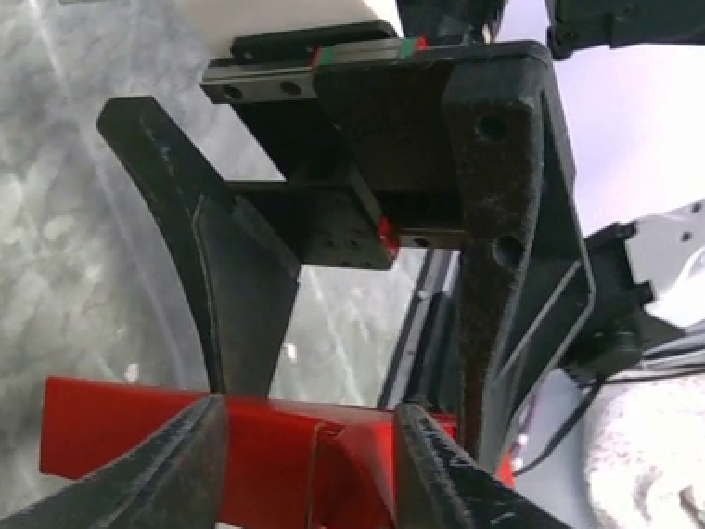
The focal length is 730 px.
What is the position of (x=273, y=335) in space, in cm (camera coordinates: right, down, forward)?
(-2.9, 2.6, 26.5)

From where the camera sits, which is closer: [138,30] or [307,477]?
[307,477]

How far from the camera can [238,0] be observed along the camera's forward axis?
0.19 m

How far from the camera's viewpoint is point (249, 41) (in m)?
0.20

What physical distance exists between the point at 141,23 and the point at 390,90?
0.624ft

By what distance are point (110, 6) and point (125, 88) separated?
0.04m

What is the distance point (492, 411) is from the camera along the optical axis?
0.20m

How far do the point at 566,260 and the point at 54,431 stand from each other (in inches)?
5.89

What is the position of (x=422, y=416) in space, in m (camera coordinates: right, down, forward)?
(0.013, 0.028, 0.130)

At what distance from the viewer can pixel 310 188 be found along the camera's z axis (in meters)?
0.24

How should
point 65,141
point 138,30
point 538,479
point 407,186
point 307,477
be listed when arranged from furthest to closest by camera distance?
point 538,479 > point 138,30 > point 65,141 > point 407,186 > point 307,477

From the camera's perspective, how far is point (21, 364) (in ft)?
0.73

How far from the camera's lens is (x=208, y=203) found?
23.2cm

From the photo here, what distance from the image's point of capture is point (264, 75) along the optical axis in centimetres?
20.6

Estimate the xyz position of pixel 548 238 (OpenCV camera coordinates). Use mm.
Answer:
(55, -7, 207)

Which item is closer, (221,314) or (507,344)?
(507,344)

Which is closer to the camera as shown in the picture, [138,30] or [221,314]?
[221,314]

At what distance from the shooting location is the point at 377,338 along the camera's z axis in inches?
17.33

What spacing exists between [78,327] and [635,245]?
351 mm

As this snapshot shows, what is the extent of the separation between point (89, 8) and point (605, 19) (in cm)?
20.2

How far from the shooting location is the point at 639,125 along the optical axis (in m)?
0.73

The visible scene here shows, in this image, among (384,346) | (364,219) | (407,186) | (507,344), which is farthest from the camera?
(384,346)

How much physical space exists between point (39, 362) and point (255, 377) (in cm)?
7.1
